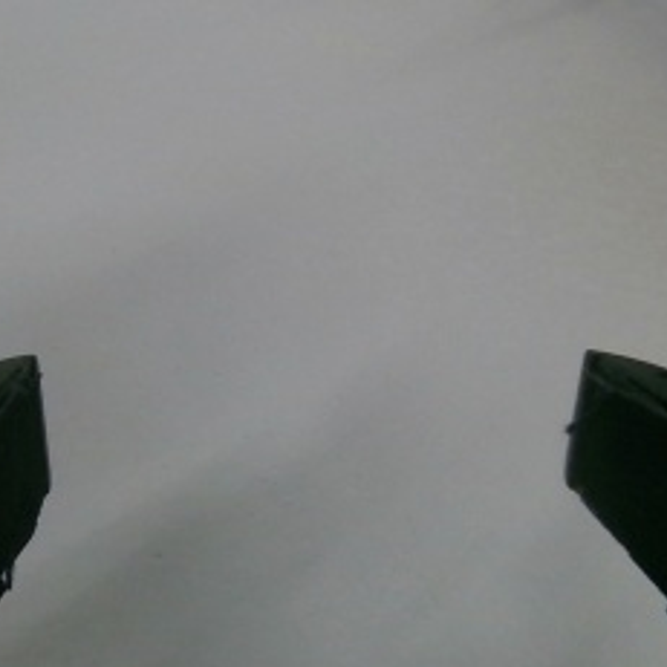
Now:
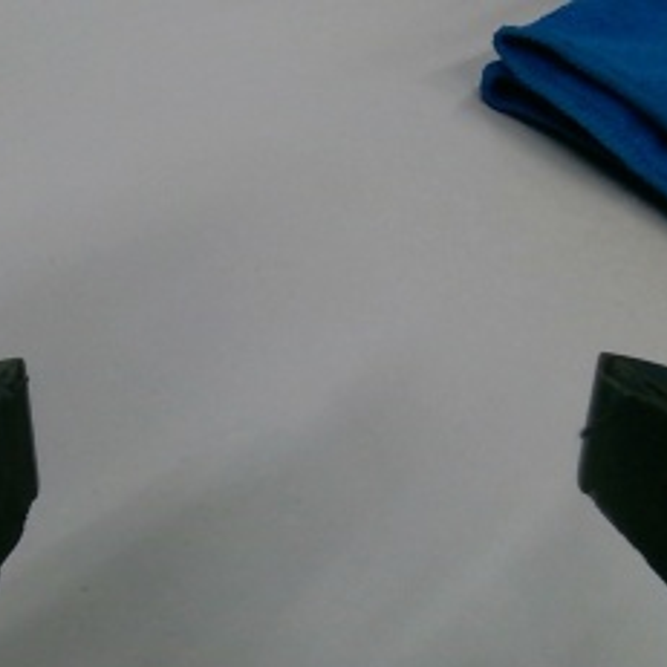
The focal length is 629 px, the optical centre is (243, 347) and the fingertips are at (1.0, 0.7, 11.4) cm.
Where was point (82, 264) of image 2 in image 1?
[100, 269]
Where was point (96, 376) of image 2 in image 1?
[113, 377]
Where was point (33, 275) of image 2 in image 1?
[51, 280]
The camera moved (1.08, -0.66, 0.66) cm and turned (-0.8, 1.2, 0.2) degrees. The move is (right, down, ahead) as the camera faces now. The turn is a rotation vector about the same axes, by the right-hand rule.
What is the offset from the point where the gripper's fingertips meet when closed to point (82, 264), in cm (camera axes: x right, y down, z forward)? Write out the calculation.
Same point in image 1: (100, 269)
Lens distortion: small
Corrected for the turn = (100, 269) rotated by (0.8, -1.2, -0.2) degrees = (86, 260)
Disparity in x = 86 - 82 = 4 px, too small to triangulate
Depth by eye: about 17.2 cm
Right of the camera = (x - centre x) * depth / focal length = (82 - 243) * 17.2 / 629 = -4.4 cm
Down from the camera = (y - centre y) * depth / focal length = (264 - 347) * 17.2 / 629 = -2.3 cm
From the fingertips = (right, down, depth) - fingertips = (-4.4, -2.3, 17.2) - (1.0, 0.7, 11.4) = (-5.4, -3.0, 5.8) cm
Is that point where the fingertips would close? no
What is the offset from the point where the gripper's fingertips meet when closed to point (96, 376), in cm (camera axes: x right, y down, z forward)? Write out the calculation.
Same point in image 1: (113, 377)
Lens distortion: small
Corrected for the turn = (113, 377) rotated by (0.8, -1.2, -0.2) degrees = (99, 369)
Disparity in y = 369 - 376 = -7 px, too small to triangulate
Depth by eye: about 15.4 cm
Right of the camera = (x - centre x) * depth / focal length = (96 - 243) * 15.4 / 629 = -3.6 cm
Down from the camera = (y - centre y) * depth / focal length = (376 - 347) * 15.4 / 629 = 0.7 cm
From the fingertips = (right, down, depth) - fingertips = (-3.6, 0.7, 15.4) - (1.0, 0.7, 11.4) = (-4.6, 0.0, 4.0) cm
Is that point where the fingertips would close? no
